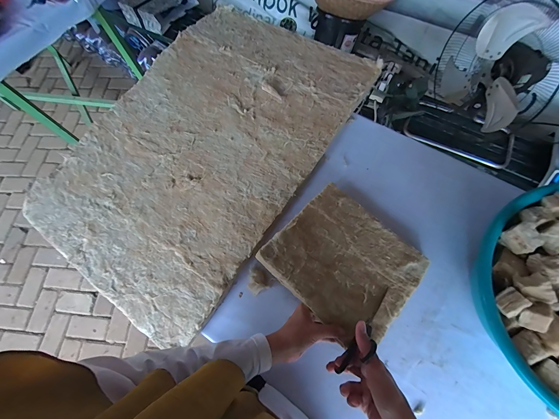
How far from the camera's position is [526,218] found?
1.323ft

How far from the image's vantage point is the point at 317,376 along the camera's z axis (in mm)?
462

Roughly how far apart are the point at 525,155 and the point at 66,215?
1.534 metres

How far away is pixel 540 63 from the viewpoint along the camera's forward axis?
0.805 m

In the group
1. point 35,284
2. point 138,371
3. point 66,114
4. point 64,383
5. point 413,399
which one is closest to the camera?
point 64,383

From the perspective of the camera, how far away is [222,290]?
488 mm

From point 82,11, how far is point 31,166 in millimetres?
1081

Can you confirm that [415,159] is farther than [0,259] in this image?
No

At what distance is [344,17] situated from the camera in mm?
1092

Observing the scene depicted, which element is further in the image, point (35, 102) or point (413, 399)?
point (35, 102)

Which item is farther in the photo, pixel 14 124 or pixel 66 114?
pixel 66 114

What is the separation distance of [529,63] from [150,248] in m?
1.186

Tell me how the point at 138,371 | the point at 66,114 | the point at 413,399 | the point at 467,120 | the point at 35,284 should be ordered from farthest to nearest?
the point at 66,114 → the point at 35,284 → the point at 467,120 → the point at 413,399 → the point at 138,371

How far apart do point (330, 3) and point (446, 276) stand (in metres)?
1.123

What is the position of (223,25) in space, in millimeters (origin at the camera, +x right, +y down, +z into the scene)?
(-166, -542, 762)

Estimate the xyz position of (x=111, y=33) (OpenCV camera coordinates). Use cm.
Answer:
(-97.4, -101.8, 150.0)

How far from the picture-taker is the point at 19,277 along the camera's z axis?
1298mm

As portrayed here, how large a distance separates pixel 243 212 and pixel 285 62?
1.422 feet

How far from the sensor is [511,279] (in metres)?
0.382

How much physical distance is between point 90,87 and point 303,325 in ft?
8.106

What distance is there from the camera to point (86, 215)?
0.561 meters

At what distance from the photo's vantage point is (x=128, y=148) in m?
0.620

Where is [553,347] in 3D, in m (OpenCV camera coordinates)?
(0.367, 0.185, 0.347)
